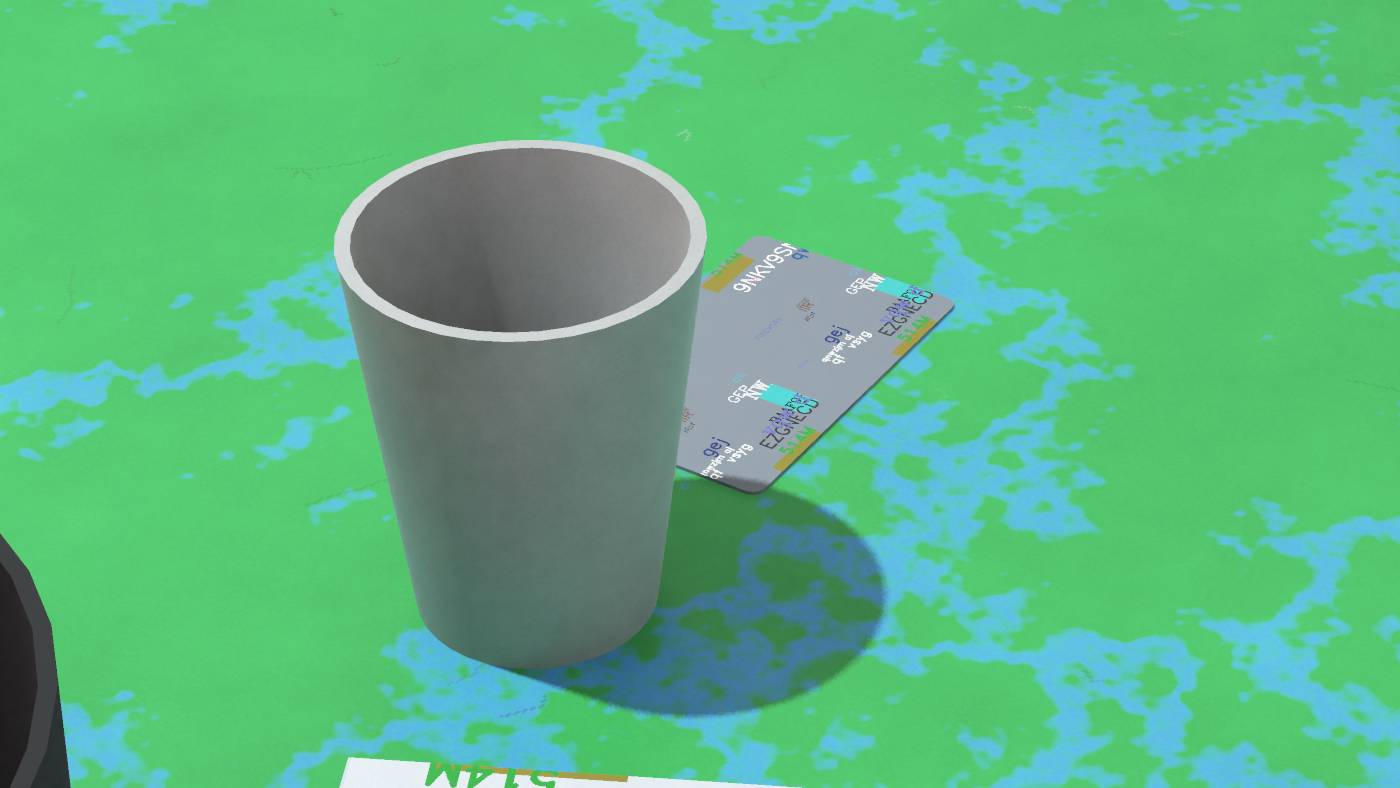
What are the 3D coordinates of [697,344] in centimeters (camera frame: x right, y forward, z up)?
(-0.1, 76.3, 1.1)

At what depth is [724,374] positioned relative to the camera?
75.3 centimetres

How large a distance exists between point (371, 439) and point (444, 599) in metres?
0.08

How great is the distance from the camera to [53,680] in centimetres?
52.5

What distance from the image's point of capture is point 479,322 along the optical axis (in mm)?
686

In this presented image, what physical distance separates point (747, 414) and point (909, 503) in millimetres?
46

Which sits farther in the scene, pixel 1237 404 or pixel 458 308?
pixel 1237 404

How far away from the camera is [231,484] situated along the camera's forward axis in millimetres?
724

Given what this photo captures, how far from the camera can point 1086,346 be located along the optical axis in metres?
0.76

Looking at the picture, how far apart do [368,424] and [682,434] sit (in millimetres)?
68

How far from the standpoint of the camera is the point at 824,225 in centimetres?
80.4

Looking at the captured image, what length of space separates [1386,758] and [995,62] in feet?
0.89

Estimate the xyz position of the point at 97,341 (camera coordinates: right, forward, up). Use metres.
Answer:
(-0.135, 0.768, 0.012)

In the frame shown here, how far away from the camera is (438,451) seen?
0.64m

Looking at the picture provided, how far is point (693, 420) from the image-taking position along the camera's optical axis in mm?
740

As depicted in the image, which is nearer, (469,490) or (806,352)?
(469,490)

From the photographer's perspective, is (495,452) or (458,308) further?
(458,308)
